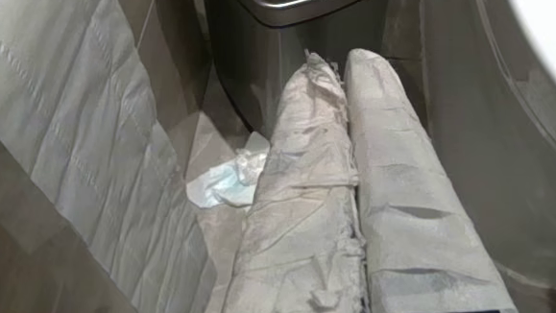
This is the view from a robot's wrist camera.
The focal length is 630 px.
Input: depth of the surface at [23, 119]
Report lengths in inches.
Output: 9.4 in or so.
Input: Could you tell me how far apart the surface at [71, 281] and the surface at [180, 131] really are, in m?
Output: About 0.340 m.
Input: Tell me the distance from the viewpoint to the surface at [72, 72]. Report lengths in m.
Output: It's about 0.269 m away.
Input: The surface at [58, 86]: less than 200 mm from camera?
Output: No.
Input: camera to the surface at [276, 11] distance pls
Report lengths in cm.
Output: I'd say 63.9 cm.
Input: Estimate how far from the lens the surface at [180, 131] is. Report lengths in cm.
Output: Roughly 83.1 cm.
